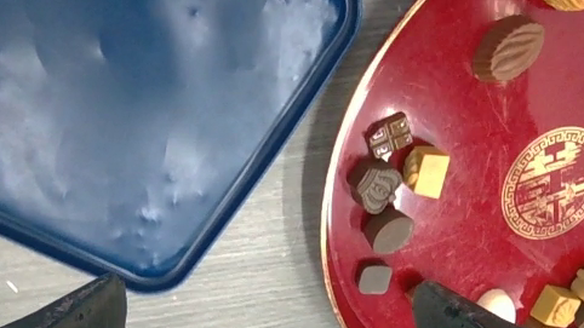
Q1. If the illegible gold emblem stays put and the blue lid is nudged sideways toward it, is the blue lid nudged left or right?
A1. right

Q2. If someone blew on the blue lid from the side facing the middle of the photo, which way would it drift in the image, left or right?
A2. left

Q3. Seen from the wrist camera, if the arm fetches the illegible gold emblem and brings it back to the gripper's starting point, is the trip back a move to the left?
A3. yes

